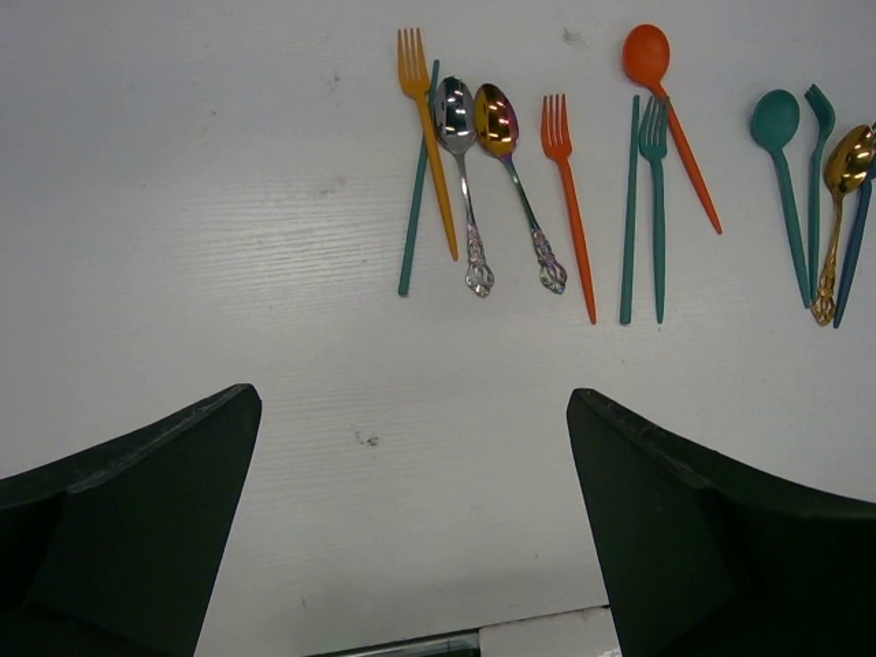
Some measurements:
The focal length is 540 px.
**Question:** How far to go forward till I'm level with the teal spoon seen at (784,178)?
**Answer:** ~28.8 cm

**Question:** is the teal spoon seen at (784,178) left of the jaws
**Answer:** no

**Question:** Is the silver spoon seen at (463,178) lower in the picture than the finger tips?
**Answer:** no

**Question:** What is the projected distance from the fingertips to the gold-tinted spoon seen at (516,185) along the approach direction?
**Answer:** ~26.6 cm

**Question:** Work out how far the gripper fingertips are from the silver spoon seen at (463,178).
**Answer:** ~28.9 cm

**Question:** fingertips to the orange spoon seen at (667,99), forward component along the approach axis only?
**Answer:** ~33.6 cm

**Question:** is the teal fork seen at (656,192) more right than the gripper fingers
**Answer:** yes

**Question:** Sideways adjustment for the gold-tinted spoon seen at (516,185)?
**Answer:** right by 6.8 cm

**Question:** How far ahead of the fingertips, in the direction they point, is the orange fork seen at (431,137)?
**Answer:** ~28.8 cm

